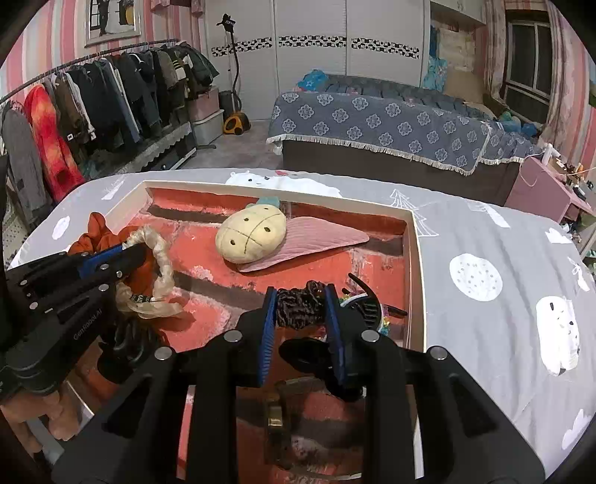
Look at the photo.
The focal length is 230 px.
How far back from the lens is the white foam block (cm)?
Not in view.
